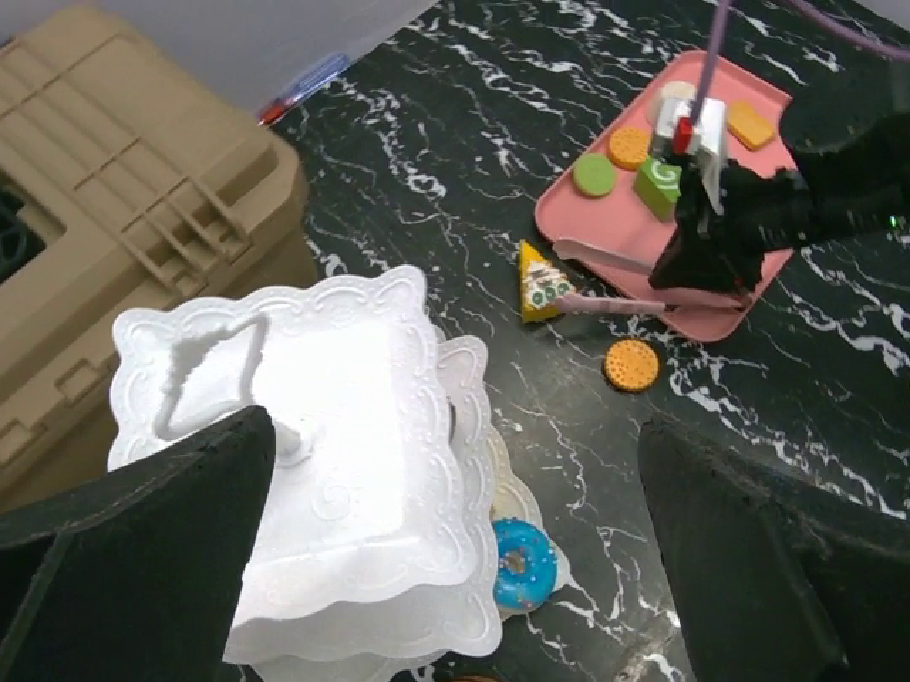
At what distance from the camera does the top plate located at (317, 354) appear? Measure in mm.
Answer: ~283 millimetres
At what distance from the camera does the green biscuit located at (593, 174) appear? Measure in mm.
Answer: ~614 millimetres
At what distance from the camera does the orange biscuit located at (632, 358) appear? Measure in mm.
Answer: ~546 millimetres
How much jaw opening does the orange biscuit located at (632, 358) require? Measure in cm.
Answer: ~4.8 centimetres
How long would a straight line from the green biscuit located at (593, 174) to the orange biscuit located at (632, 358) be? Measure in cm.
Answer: ~19.7 centimetres
